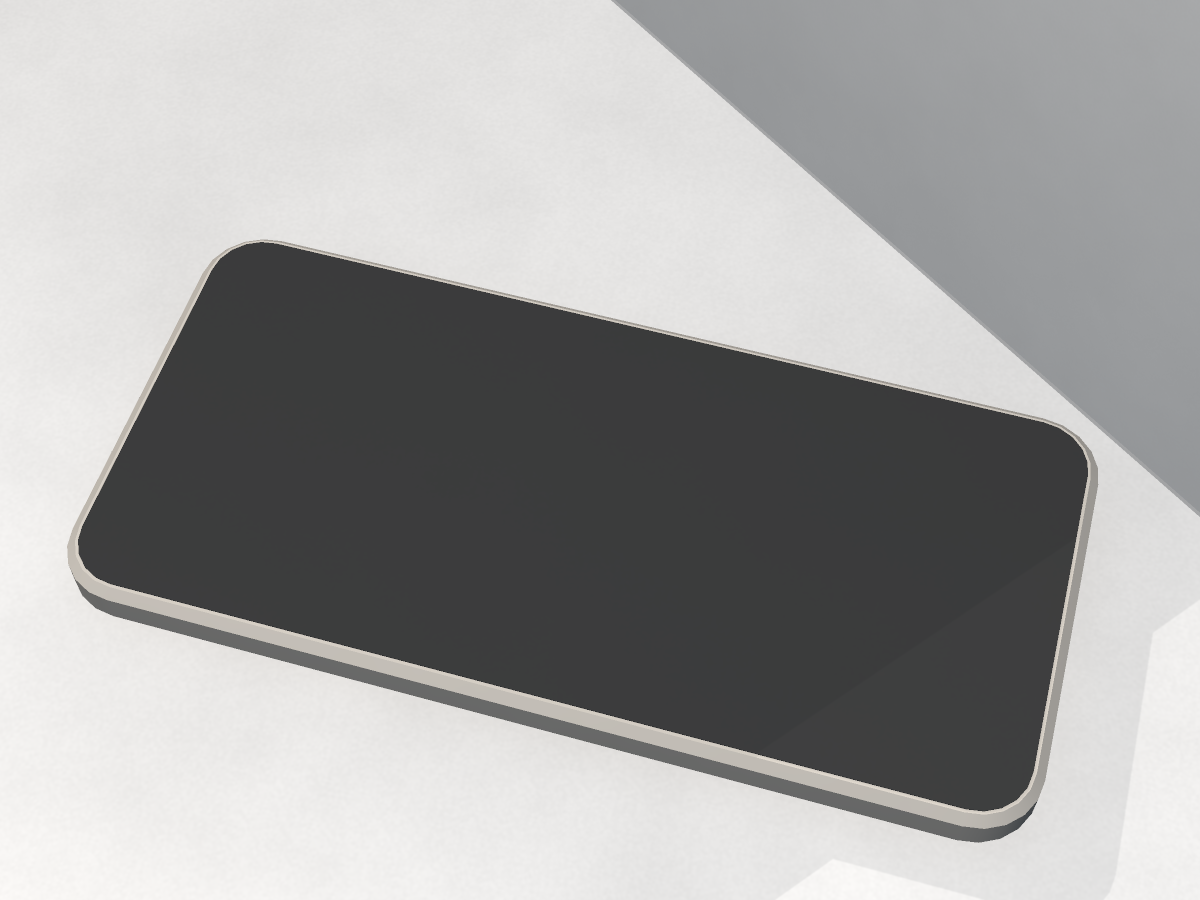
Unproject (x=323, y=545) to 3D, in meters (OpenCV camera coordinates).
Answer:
(-0.043, 0.015, 0.311)

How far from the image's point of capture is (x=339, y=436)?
322 mm

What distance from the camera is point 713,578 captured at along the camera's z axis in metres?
0.31

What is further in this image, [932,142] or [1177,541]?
[932,142]

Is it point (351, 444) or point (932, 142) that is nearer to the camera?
point (351, 444)

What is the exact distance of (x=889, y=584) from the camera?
12.11 inches

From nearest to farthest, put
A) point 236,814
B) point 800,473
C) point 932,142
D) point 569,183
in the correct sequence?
point 236,814
point 800,473
point 569,183
point 932,142

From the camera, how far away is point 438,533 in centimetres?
31.2

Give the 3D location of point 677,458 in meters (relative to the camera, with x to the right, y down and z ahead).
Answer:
(0.012, 0.001, 0.320)

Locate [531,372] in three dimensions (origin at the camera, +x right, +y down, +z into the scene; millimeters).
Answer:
(-11, -13, 329)

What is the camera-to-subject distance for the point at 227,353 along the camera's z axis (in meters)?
0.33

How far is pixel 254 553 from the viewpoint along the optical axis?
0.31 m

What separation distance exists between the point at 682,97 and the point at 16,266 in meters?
0.12

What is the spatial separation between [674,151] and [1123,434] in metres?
0.47

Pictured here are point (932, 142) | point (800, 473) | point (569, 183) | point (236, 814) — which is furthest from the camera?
point (932, 142)

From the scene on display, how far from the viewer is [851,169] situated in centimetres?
84.3

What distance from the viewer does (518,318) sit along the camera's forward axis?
0.34 m

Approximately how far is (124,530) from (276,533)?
2.4 centimetres

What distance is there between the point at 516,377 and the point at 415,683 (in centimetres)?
5.6

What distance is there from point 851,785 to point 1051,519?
0.185 feet

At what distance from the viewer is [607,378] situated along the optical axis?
329mm

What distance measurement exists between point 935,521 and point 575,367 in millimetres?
63
